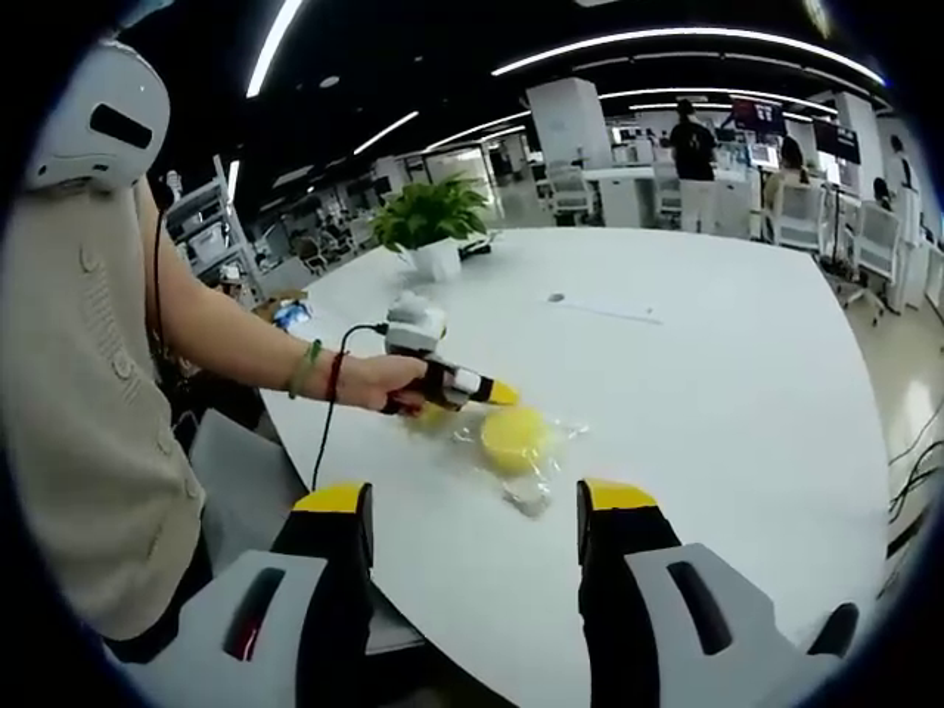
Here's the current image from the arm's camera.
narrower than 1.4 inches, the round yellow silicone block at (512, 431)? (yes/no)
No.
